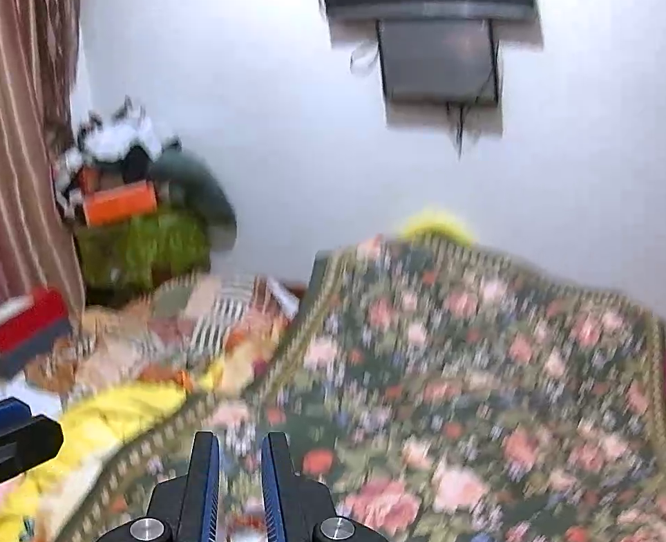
From the look of it, point (376,70) is 1.43 m from the camera.
Point (124,416) sits 0.51 m from the camera.
Between point (476,336) and point (48,150), the one more in the foreground is point (476,336).
Comparing point (372,316) and point (186,119), the smaller distance from the camera belongs to point (372,316).
Straight-line distance, point (186,119) to point (376,70): 0.87 m.
From the look of it, point (337,202) is 1.67 m from the camera.
The estimated distance from point (124,416) to point (476,336) is 0.57 m.
